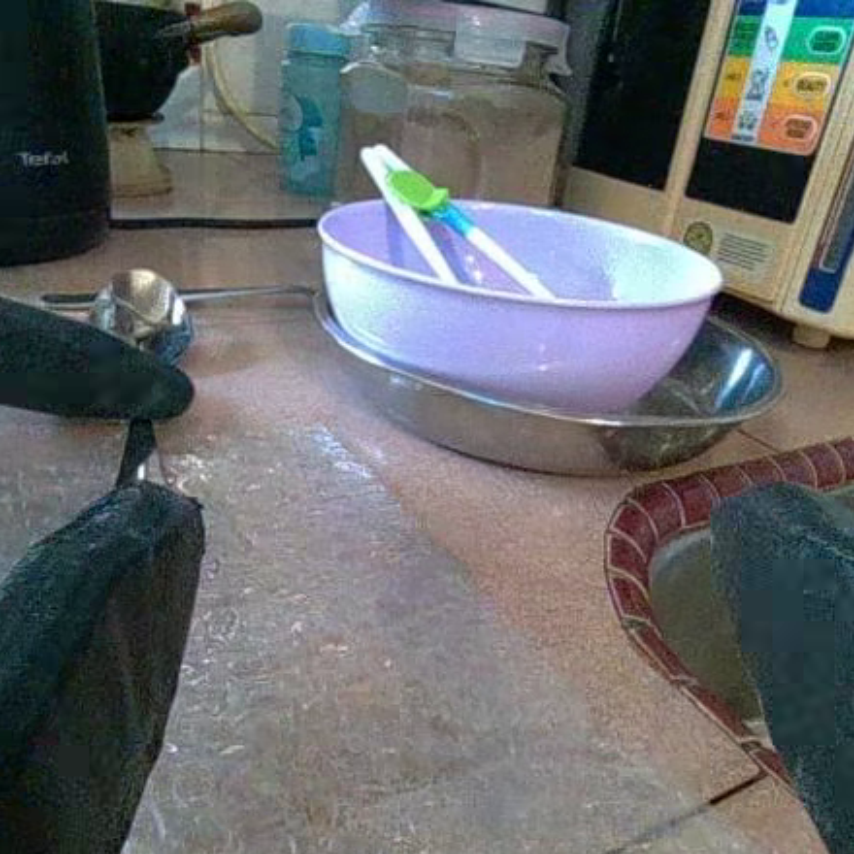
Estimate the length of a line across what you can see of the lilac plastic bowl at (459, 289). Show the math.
Actual size ≈ 12.4 cm
Edges: (323, 260), (689, 339)
Apparent size = √((689 - 323)² + (339 - 260)²) = 374 px
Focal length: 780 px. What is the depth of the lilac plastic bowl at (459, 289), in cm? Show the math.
Distance from the camera = focal length · actual size / apparent size = 780 · 12.4 / 374 = 25.9 cm
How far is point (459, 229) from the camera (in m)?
0.325
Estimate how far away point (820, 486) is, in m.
0.311
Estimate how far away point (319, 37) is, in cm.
62.2
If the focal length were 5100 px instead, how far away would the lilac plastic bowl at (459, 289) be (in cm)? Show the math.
Distance from the camera = focal length · actual size / apparent size = 5100 · 12.4 / 374 = 169.1 cm
